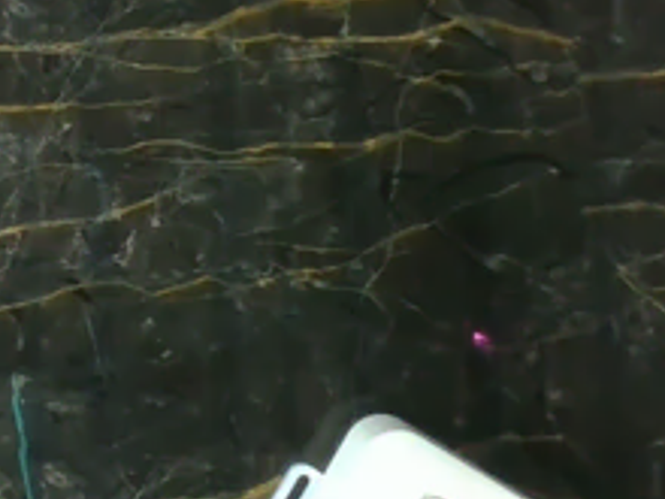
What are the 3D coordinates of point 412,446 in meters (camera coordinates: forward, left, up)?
(0.407, -0.022, -0.056)

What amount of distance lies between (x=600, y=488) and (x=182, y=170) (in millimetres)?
161

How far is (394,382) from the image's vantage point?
1.413 ft

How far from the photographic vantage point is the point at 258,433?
0.424 metres

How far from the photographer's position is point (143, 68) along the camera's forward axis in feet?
1.350

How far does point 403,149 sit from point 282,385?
81 mm

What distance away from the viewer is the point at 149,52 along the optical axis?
1.350 feet

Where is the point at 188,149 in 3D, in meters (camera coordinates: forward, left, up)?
(0.415, 0.043, 0.030)

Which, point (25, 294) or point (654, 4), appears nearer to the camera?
point (25, 294)

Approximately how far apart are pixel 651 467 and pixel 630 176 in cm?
8.9

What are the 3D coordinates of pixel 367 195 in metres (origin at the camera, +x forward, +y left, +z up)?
(0.426, -0.011, 0.017)

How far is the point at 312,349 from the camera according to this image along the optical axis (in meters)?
0.426

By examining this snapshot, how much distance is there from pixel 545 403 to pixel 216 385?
0.332 ft

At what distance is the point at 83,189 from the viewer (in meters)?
0.410

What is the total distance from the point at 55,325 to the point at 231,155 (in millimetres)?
75

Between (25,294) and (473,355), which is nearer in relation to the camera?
(25,294)

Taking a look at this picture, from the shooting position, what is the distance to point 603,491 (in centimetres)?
44.4

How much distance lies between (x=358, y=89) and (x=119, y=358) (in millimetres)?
110

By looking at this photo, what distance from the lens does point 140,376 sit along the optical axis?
1.365 ft

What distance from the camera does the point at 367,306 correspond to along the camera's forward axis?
42.8 centimetres
